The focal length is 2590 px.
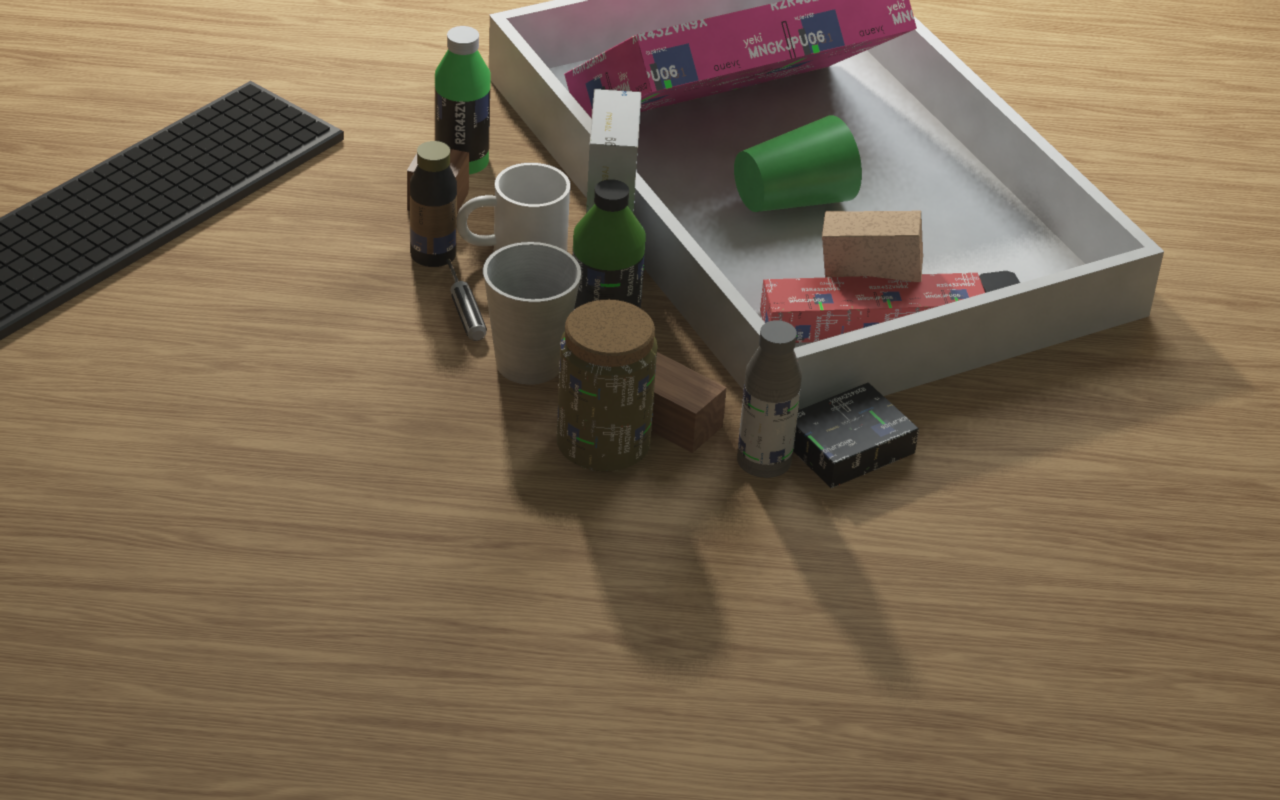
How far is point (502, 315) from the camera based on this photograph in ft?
7.314

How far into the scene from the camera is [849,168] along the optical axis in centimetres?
245.5

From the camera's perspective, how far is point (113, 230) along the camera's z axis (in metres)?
2.392

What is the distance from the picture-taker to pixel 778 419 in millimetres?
2161

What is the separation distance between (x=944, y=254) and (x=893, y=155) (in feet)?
0.543

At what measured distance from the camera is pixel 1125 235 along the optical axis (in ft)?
7.817

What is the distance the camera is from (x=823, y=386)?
2.249 metres

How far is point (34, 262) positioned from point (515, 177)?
0.445m

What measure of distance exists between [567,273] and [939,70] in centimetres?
54.4

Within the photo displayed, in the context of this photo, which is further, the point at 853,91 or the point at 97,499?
the point at 853,91

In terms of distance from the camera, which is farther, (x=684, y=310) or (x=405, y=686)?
(x=684, y=310)

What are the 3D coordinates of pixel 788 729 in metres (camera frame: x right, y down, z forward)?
(0.114, 0.252, 1.982)

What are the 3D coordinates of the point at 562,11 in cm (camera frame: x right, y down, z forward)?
(-7.9, -39.4, 262.9)

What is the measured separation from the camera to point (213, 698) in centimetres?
197.5

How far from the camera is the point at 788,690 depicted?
2014 millimetres

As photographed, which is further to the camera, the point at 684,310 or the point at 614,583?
the point at 684,310

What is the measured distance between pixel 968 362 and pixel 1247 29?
2.317ft
